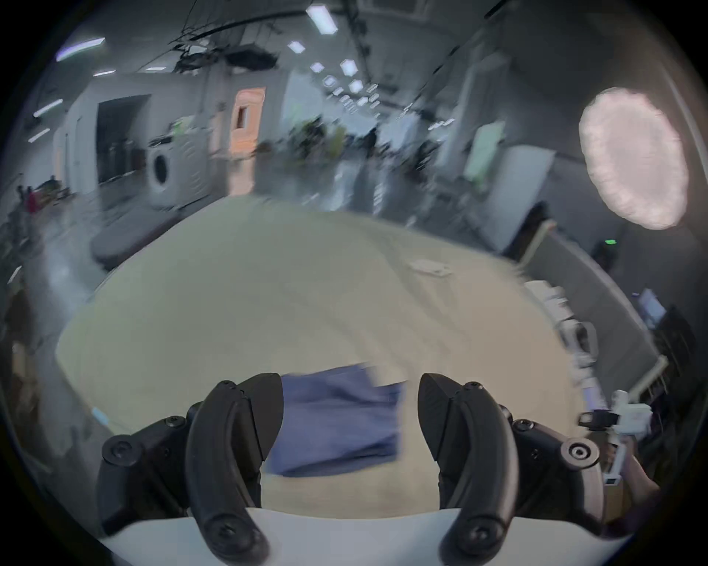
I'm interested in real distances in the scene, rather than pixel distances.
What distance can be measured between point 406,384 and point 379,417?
110mm

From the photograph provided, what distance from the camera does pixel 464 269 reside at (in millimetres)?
974

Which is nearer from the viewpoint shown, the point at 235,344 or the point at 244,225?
the point at 235,344

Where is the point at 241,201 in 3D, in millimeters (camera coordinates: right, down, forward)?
(-569, -416, 909)

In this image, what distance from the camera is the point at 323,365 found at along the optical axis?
1.292ft

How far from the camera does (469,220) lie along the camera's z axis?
12.489ft

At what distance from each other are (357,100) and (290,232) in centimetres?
645.9

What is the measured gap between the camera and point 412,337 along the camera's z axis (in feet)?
1.71

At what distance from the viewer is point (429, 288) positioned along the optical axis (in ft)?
2.39

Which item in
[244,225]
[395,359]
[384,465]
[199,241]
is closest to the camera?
[384,465]

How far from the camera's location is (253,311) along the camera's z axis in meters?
0.44

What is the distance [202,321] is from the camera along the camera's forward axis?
375 millimetres

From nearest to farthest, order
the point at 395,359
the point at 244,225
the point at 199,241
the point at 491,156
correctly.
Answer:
the point at 395,359, the point at 199,241, the point at 244,225, the point at 491,156

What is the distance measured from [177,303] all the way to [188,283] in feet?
0.25

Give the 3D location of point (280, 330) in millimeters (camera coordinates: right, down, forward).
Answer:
(-158, 101, 426)

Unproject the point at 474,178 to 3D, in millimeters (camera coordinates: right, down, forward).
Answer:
(2361, -2086, 3349)

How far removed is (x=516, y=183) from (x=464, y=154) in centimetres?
302.2

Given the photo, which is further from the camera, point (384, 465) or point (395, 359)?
point (395, 359)

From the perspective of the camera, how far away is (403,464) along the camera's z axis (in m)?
0.27

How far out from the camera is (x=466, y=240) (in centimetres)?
325.3

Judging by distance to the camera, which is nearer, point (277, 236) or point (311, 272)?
point (311, 272)

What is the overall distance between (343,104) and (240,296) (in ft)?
22.21

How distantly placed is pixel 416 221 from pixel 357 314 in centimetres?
298.8
